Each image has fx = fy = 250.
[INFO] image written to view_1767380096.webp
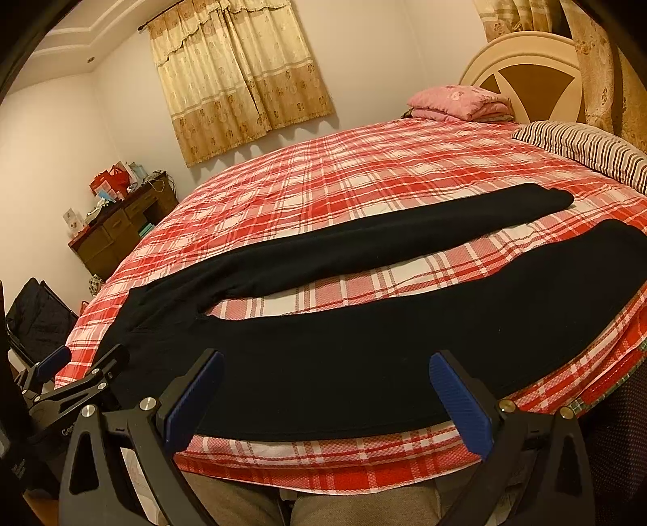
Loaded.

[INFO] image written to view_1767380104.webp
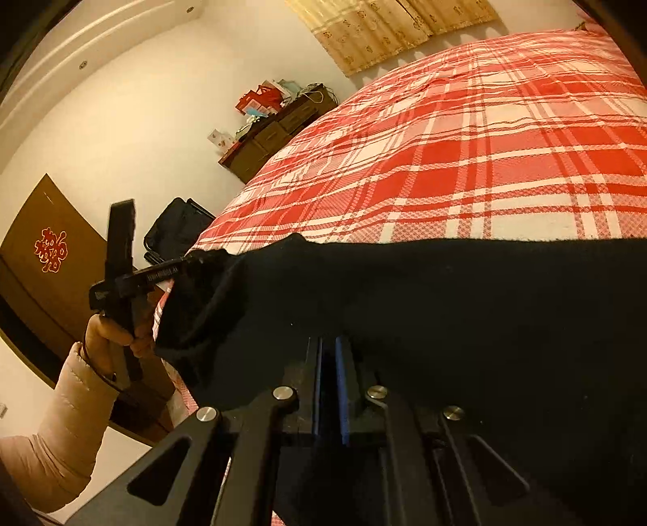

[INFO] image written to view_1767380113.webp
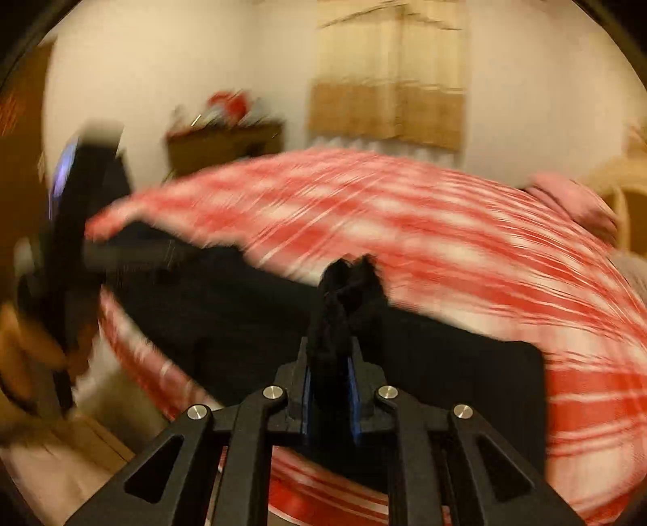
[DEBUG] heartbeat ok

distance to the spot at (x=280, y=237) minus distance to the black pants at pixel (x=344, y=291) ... 19.3 centimeters.
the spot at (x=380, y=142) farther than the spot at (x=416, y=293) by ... 178.0 centimeters.
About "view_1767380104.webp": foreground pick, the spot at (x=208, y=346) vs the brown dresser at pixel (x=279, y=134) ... The spot at (x=208, y=346).
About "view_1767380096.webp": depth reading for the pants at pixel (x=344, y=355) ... 21.8 centimeters.
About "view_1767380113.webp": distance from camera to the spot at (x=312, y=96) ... 197.4 centimeters.
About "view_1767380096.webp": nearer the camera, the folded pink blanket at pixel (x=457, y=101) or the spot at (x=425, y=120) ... The folded pink blanket at pixel (x=457, y=101).
